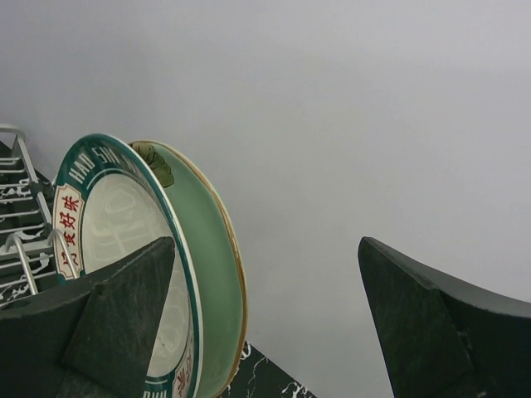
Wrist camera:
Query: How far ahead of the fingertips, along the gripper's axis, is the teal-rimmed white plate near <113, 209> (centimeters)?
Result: 7.1
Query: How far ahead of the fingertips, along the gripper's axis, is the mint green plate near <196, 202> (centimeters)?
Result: 4.1
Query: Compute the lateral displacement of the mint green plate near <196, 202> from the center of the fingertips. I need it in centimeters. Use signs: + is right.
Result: -4.0
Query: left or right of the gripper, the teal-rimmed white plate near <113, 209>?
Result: left
